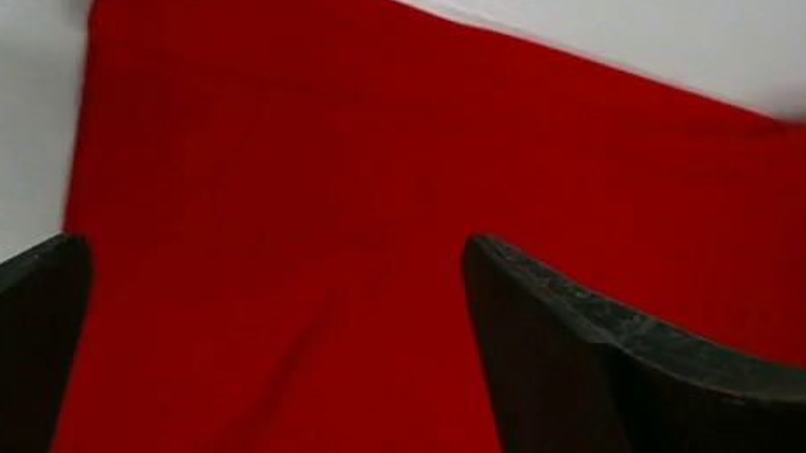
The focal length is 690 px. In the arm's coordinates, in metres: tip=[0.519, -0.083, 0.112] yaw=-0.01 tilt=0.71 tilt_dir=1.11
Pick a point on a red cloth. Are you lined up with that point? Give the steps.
Red cloth: pixel (299, 142)
Where the gripper would land, going straight down: (189, 151)
Gap right in the image ≈ 0.040 m
Gap up in the image ≈ -0.001 m
Image right, in the arm's axes = (cos(yaw), sin(yaw)) = (cos(-0.01), sin(-0.01)) = (1.000, -0.010)
Image up, in the arm's axes = (-sin(yaw), cos(yaw)) = (0.010, 1.000)
Move = gap right · image right + gap up · image up = 0.040 · (1.000, -0.010) + (-0.001) · (0.010, 1.000) = (0.040, -0.001) m
New position = tip + move = (0.519, -0.083) + (0.040, -0.001) = (0.559, -0.084) m
Distance to move = √(0.040² + (-0.001)²) = 0.040 m
Lined up (within 0.02 m)? 0.040 ≥ 0.02, so no
